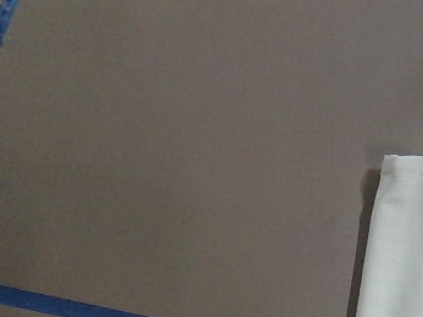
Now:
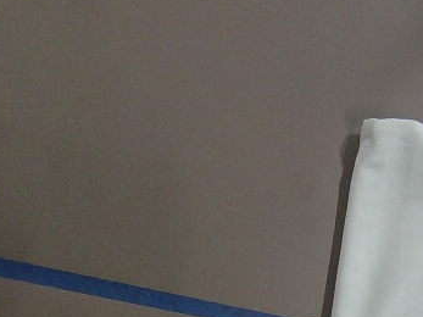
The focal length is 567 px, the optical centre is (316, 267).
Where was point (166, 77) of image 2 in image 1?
[192, 113]
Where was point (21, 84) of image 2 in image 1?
[51, 120]
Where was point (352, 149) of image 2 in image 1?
[373, 183]
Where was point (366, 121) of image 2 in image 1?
[387, 157]
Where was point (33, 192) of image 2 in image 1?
[62, 226]
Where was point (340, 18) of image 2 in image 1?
[362, 54]
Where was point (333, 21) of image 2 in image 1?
[355, 57]
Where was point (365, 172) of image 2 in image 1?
[385, 207]
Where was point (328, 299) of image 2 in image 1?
out of view
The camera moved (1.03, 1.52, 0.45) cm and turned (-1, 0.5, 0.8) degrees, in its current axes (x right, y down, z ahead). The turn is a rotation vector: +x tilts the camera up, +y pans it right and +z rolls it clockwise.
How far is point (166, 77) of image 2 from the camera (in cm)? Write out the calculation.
Same point in image 1: (192, 113)
Lens distortion: small
Without the rotation = (192, 113) rotated by (1, -0.5, -0.8) degrees = (184, 104)
Parallax in y = 104 - 77 = 27 px
Pixels from centre = 104 - 267 = -163 px
Depth = (focal length * move down - pixels from centre * move ahead) / parallax = (567 * 1.52 - (-163) * 0.45) / 27 = (861.84 - (-73.35)) / 27 = 935.19 / 27 = 34.6 cm
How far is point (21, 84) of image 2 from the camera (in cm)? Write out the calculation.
Same point in image 1: (51, 120)
Lens distortion: small
Without the rotation = (51, 120) rotated by (1, -0.5, -0.8) degrees = (42, 113)
Parallax in y = 113 - 84 = 29 px
Pixels from centre = 113 - 267 = -154 px
Depth = (focal length * move down - pixels from centre * move ahead) / parallax = (567 * 1.52 - (-154) * 0.45) / 29 = (861.84 - (-69.3)) / 29 = 931.14 / 29 = 32.1 cm
